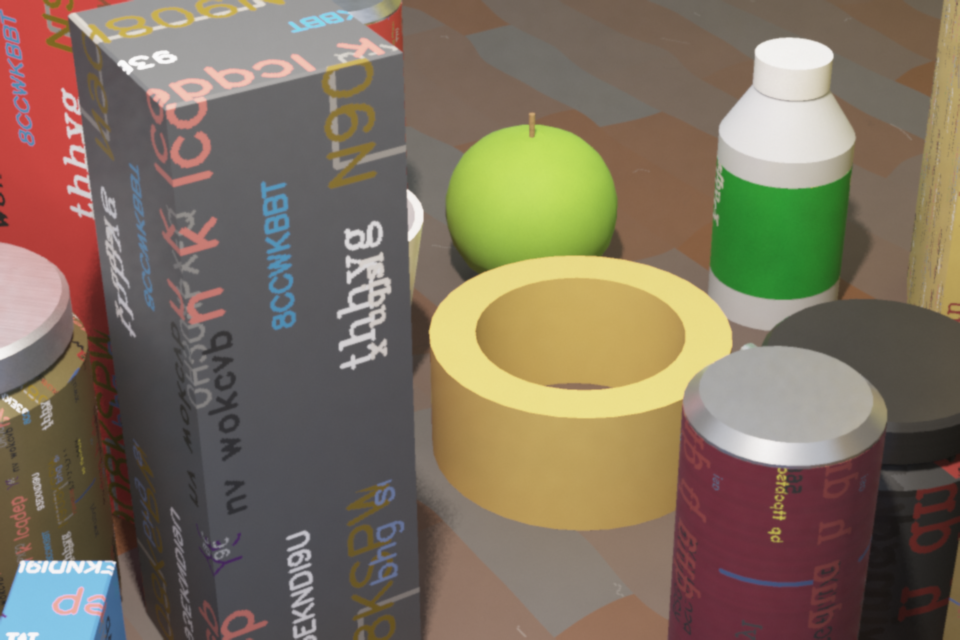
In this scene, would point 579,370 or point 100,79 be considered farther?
point 579,370

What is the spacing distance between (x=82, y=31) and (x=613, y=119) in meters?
0.468

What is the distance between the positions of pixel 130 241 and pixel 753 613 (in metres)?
0.196

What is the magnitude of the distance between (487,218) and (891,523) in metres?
0.268

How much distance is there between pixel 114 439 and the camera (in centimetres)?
63.7

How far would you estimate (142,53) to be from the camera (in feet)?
1.571

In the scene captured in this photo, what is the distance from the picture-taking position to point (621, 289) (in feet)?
2.301

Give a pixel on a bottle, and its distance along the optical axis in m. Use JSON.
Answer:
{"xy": [781, 189], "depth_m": 0.726}

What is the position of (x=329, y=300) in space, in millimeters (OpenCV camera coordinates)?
(-41, -5, 505)

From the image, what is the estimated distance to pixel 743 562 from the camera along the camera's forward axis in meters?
0.484

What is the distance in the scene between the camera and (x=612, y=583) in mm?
626

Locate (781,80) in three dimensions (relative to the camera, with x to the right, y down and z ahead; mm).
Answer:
(116, -92, 715)

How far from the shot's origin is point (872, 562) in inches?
21.18

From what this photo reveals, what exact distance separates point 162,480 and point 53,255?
10.2 centimetres

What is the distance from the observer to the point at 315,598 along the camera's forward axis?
55.4 cm

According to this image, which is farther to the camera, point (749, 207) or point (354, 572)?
point (749, 207)

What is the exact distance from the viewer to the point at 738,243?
0.747 m
